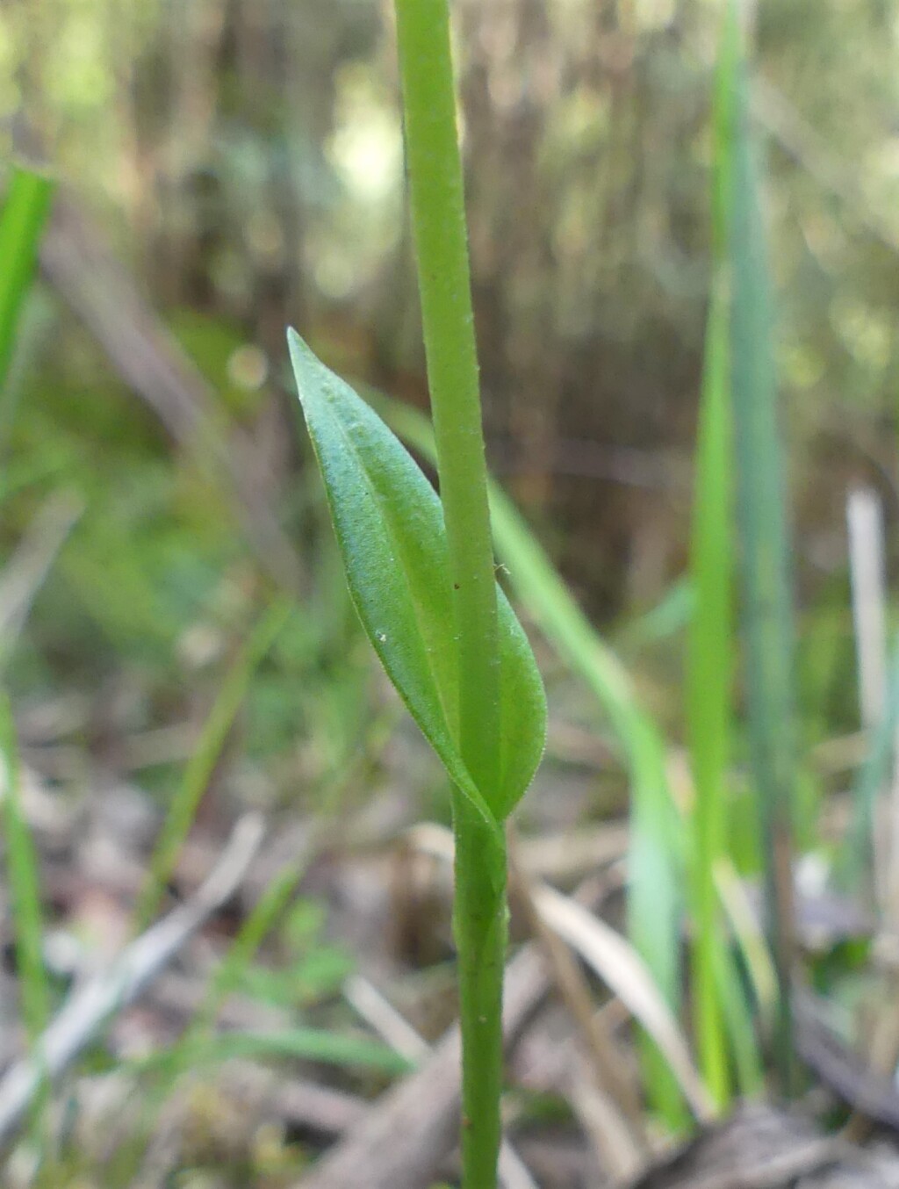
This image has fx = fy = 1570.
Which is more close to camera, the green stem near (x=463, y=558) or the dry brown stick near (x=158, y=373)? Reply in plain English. From the camera's viewpoint, the closer of the green stem near (x=463, y=558) and the dry brown stick near (x=158, y=373) is the green stem.
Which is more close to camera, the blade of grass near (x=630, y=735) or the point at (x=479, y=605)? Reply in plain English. From the camera's viewpoint, the closer of the blade of grass near (x=630, y=735) and the point at (x=479, y=605) is the point at (x=479, y=605).
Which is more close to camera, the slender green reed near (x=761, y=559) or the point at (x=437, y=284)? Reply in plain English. From the camera's viewpoint, the closer of the slender green reed near (x=761, y=559) and the point at (x=437, y=284) is the point at (x=437, y=284).
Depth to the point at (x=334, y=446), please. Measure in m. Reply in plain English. From the lens, the point at (x=334, y=446) is about 0.088 m away.
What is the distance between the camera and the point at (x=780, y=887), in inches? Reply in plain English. The point at (x=780, y=887) has a depth from the camera of 5.4 in.
